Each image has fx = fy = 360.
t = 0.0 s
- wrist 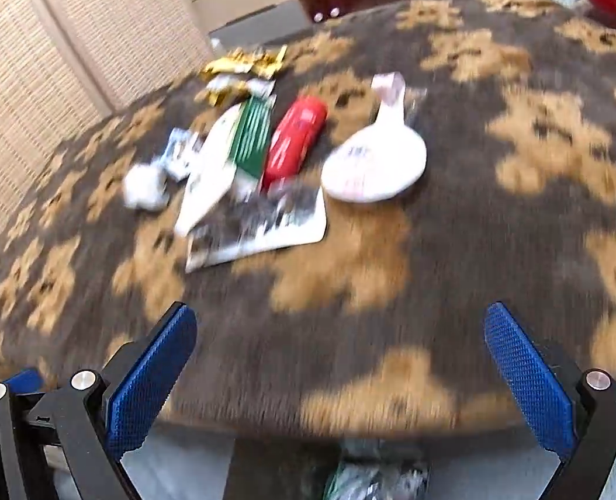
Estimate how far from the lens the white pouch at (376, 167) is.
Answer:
8.5 inches
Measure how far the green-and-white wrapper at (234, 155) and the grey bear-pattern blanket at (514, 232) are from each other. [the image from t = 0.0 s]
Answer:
7.1 inches
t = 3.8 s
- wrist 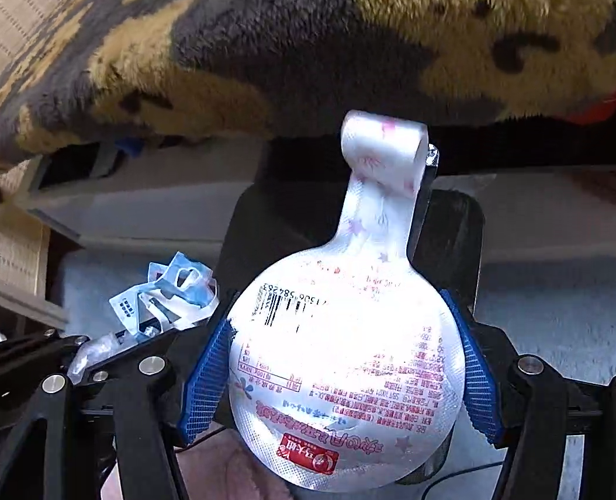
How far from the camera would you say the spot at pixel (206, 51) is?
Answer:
5.5 inches
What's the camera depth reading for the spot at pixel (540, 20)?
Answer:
3.6 inches
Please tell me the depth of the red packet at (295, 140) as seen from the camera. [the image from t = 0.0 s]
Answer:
10.6 inches
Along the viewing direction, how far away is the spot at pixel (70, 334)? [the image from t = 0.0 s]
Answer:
10.6 inches
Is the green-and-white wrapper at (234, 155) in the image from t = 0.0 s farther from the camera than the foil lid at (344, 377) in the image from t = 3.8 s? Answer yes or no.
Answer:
yes
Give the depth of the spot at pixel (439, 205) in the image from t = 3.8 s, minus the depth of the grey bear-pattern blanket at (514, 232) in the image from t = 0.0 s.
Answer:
2.3 inches
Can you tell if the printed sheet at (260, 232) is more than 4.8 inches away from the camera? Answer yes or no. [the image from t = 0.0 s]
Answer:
yes
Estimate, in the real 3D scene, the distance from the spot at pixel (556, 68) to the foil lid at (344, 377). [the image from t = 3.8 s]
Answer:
5.7 inches
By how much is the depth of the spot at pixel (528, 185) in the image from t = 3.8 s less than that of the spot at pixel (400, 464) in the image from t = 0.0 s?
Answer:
5.0 inches
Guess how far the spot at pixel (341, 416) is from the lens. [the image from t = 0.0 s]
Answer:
6.4 inches
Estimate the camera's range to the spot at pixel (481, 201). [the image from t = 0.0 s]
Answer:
7.7 inches
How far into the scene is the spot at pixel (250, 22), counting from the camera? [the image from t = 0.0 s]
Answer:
53.4 inches
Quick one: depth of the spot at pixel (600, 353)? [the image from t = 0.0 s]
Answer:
4.7 inches
